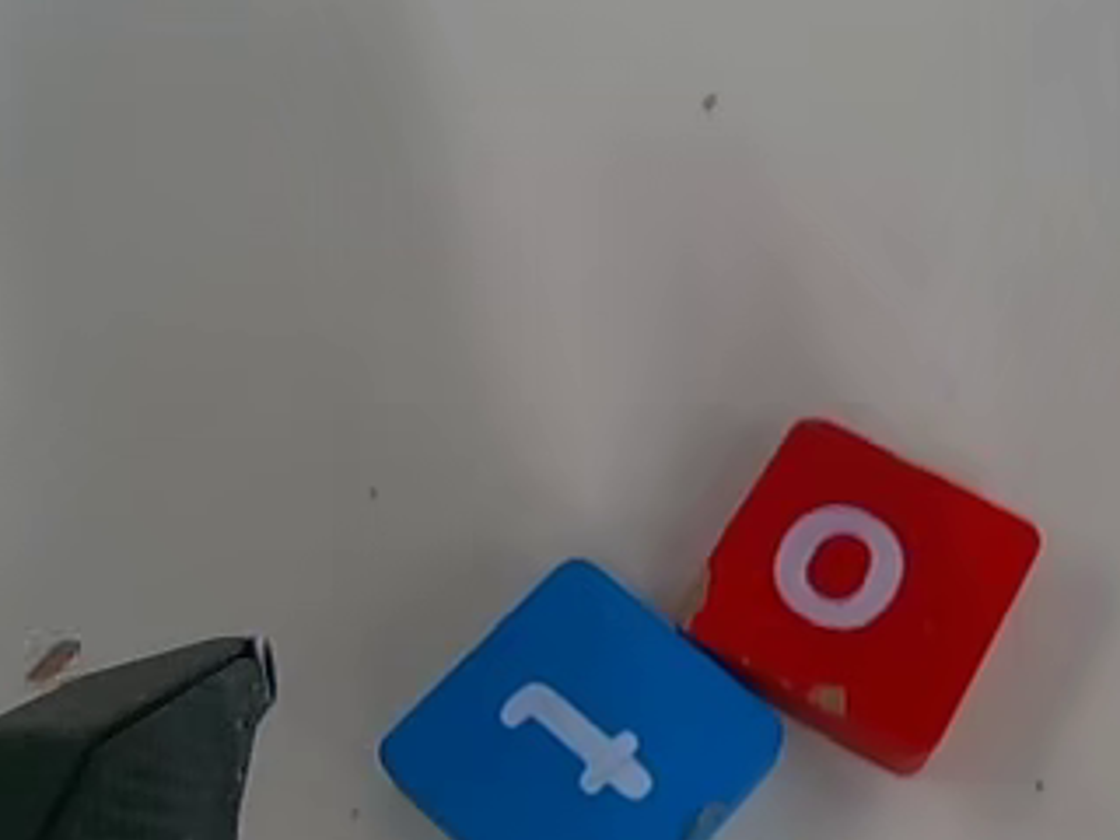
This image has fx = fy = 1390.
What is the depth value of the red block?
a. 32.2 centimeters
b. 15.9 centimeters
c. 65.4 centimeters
b
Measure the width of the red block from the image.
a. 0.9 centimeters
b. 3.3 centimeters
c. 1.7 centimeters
b
